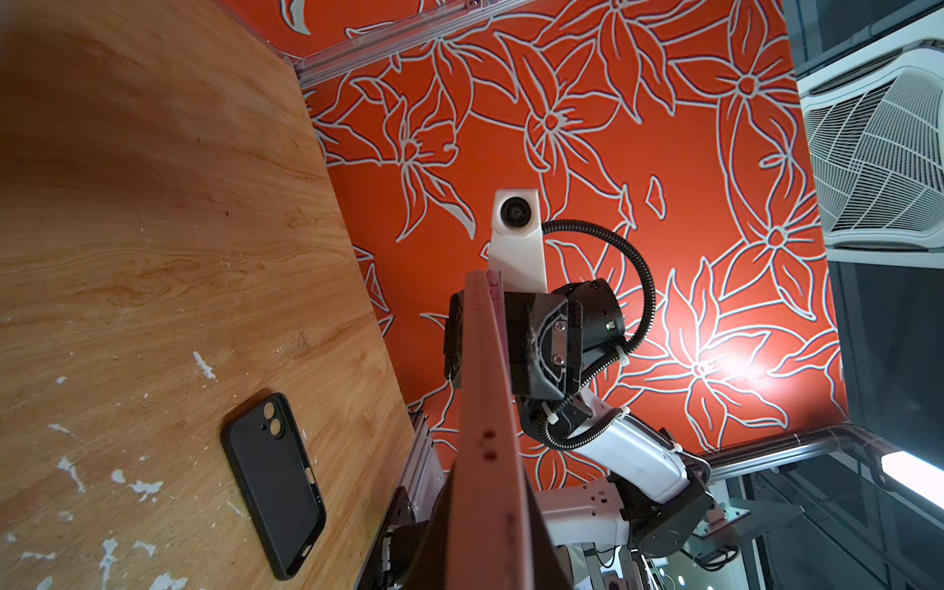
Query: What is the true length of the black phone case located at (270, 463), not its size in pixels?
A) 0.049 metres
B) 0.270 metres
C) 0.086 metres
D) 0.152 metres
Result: D) 0.152 metres
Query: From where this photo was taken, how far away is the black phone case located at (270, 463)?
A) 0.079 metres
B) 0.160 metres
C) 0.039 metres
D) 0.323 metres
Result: D) 0.323 metres
